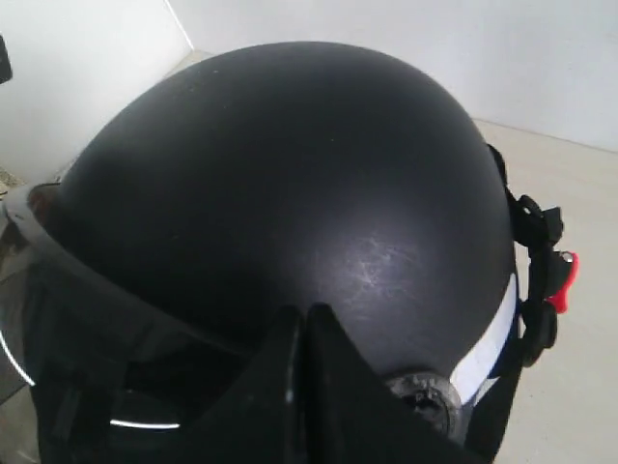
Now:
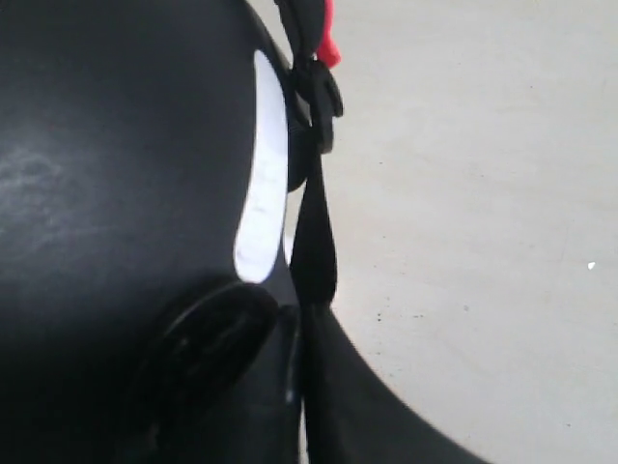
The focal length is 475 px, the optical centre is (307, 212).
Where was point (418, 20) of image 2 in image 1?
[587, 198]
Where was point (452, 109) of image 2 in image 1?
[611, 284]
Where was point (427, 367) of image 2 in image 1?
out of view
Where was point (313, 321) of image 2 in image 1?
on the gripper
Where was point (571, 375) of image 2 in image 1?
out of view
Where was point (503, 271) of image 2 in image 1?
out of view
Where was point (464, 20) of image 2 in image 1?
out of view
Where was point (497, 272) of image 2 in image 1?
out of view
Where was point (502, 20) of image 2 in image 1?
out of view
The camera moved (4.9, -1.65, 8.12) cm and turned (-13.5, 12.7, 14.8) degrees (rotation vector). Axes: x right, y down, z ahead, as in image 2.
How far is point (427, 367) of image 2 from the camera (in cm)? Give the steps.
Match in image 1: out of view, so can't triangulate
Estimated depth ≈ 37.8 cm
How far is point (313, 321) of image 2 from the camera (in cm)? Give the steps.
Match in image 1: it moves with the camera, so can't triangulate
Estimated depth ≈ 10.4 cm
